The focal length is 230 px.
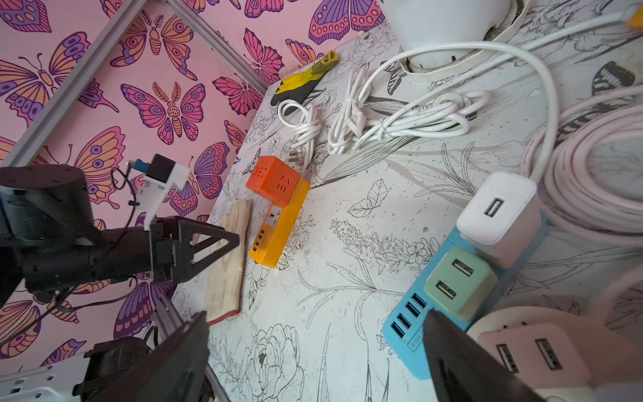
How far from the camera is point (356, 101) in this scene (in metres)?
0.388

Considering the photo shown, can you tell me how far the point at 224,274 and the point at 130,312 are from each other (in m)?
0.397

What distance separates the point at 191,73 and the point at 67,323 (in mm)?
697

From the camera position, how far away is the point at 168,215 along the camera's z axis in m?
0.678

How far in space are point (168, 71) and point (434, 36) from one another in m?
0.711

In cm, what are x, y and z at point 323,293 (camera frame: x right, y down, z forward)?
(1.0, 12.3, 30.9)

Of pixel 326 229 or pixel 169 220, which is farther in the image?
pixel 326 229

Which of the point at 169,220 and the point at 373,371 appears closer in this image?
the point at 373,371

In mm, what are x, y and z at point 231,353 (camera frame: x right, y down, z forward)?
(-141, 246, 380)

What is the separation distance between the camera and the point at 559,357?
112mm

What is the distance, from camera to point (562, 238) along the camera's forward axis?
0.594ft

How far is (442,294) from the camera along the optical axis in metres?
0.153

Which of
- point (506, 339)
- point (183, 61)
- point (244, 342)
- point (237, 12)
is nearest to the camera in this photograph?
point (506, 339)

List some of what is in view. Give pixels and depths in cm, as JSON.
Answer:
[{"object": "pink charger", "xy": [532, 351], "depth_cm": 11.9}, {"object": "white charger", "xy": [497, 208], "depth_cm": 14.2}, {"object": "blue socket strip", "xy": [408, 334], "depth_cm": 19.7}, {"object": "green charger", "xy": [459, 281], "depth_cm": 15.0}]

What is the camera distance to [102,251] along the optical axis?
252 millimetres

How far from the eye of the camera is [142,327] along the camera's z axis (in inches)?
25.48

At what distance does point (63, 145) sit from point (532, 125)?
863 mm

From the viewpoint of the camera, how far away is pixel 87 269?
0.247 meters
